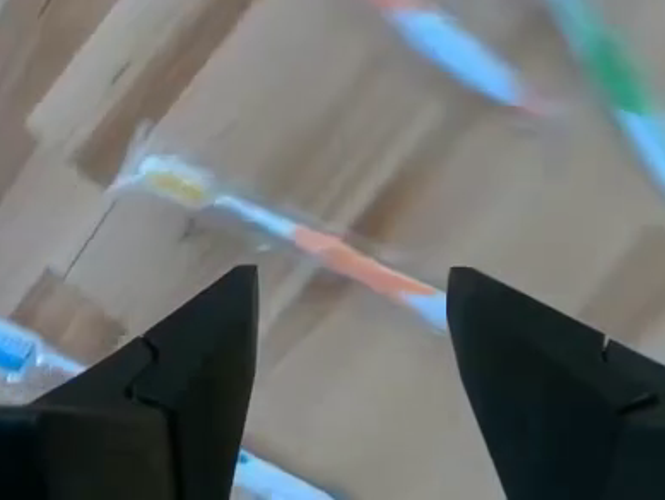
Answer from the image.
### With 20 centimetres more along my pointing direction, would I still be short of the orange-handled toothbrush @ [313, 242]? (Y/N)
N

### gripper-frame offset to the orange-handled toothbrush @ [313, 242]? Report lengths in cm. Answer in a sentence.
The hand-frame displacement from the fingertips to the orange-handled toothbrush @ [313, 242] is 0.5 centimetres left, 4.3 centimetres down and 11.9 centimetres forward.

